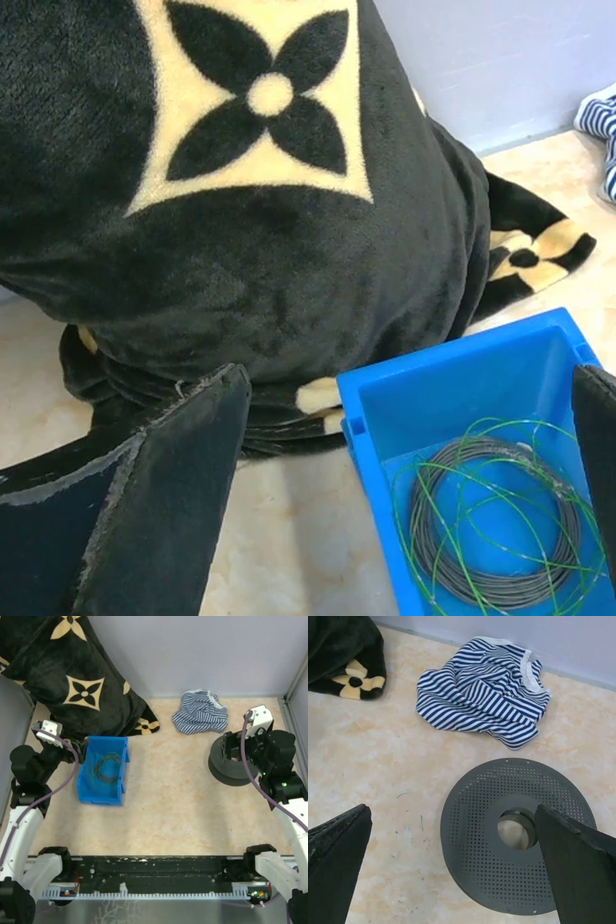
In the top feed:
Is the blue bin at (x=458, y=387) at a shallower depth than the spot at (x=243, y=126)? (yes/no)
no
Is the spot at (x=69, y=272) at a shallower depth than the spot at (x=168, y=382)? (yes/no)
yes
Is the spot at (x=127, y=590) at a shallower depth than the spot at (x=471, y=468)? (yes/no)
yes
